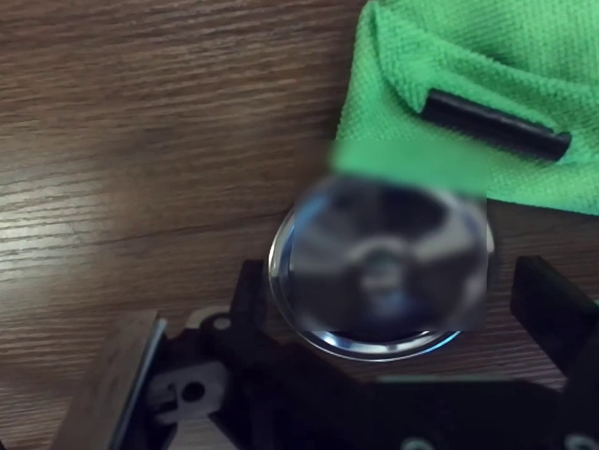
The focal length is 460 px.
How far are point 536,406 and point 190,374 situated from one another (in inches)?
2.98

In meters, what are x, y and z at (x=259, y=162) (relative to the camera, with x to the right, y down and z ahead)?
(-0.016, -0.026, 0.188)

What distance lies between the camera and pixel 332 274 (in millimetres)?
182

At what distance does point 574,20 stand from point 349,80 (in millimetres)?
72

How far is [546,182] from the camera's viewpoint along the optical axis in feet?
0.53

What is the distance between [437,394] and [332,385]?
2.3 cm

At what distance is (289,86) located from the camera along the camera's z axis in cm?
17.4

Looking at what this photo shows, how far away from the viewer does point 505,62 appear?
0.15 m

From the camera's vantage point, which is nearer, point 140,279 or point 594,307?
point 594,307

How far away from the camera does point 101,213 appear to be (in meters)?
0.20

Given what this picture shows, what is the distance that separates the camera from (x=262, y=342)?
11.1 centimetres

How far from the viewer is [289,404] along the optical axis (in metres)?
0.09

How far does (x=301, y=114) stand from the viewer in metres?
0.18

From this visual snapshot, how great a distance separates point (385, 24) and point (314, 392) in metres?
0.11

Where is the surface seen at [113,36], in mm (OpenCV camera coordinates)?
(-68, -69, 170)

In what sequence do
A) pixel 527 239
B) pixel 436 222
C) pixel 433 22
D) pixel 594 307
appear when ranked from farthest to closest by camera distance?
1. pixel 527 239
2. pixel 436 222
3. pixel 433 22
4. pixel 594 307

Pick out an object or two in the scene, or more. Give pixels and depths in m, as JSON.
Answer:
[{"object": "lid", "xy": [380, 269], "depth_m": 0.179}]

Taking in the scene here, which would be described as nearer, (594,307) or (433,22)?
(594,307)
